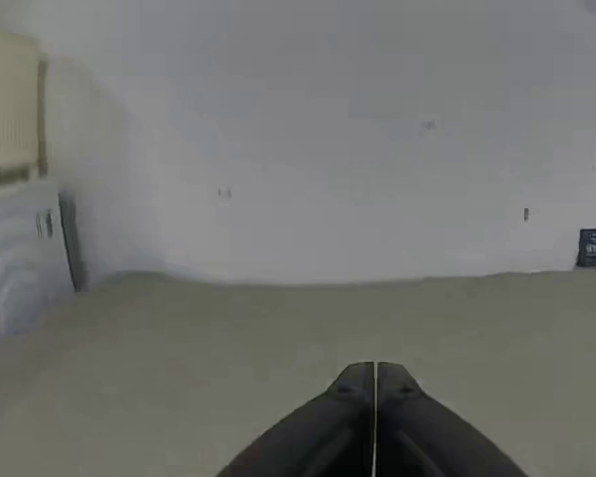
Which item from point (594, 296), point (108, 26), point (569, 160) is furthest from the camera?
point (108, 26)

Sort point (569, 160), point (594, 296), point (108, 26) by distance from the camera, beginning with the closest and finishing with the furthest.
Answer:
point (594, 296)
point (569, 160)
point (108, 26)

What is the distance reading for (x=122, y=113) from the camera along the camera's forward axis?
1.198 metres

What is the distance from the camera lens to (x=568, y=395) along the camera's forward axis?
1.589ft

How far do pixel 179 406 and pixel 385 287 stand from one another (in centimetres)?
66.1

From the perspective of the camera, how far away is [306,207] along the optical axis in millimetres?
1169

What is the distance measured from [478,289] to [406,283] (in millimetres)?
210

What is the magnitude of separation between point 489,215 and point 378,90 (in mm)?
521

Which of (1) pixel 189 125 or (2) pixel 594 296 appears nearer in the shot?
(2) pixel 594 296

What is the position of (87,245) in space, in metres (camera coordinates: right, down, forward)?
(-0.800, 0.038, 1.337)

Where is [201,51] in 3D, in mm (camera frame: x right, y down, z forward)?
(-327, -577, 1108)

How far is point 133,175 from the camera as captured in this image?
124.1cm

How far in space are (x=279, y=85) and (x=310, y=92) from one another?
0.099 metres

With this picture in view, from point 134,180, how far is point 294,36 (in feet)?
2.310

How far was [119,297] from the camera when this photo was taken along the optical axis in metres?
1.071

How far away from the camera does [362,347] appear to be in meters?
0.746

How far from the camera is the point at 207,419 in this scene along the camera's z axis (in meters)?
0.559

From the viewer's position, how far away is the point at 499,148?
1030 mm

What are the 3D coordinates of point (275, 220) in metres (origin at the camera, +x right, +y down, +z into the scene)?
(-0.071, -0.054, 1.195)

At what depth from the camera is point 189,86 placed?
114.0 centimetres

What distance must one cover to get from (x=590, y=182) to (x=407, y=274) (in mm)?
703

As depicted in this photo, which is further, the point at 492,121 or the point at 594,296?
the point at 492,121

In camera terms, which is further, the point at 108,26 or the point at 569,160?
the point at 108,26
